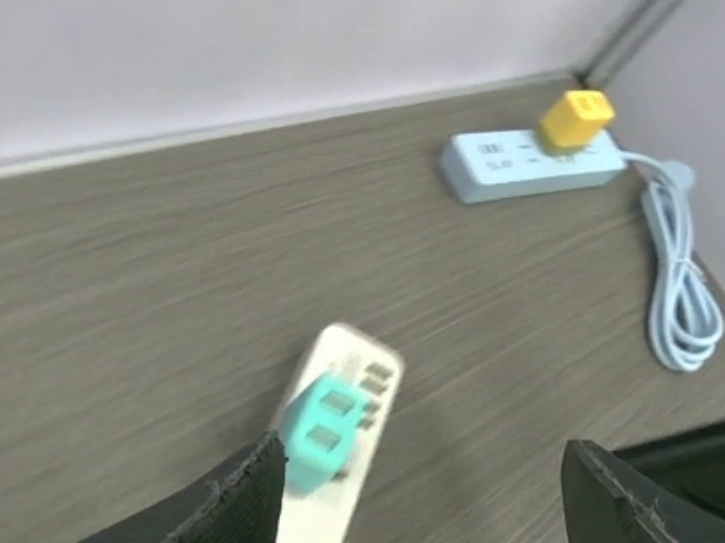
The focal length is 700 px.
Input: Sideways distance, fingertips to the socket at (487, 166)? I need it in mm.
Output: right 37
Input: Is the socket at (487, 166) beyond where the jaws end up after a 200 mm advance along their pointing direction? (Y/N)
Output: Y
